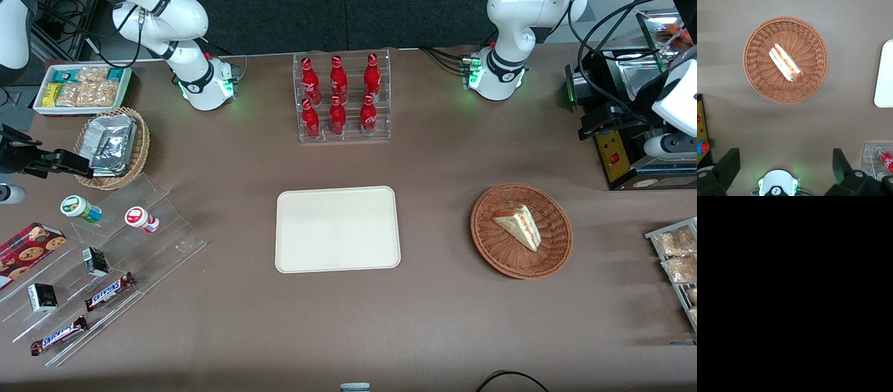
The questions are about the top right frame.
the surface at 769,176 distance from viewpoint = 711mm
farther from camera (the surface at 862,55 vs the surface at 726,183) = the surface at 862,55
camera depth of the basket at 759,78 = 598mm
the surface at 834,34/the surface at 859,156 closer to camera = the surface at 834,34
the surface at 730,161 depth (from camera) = 128mm
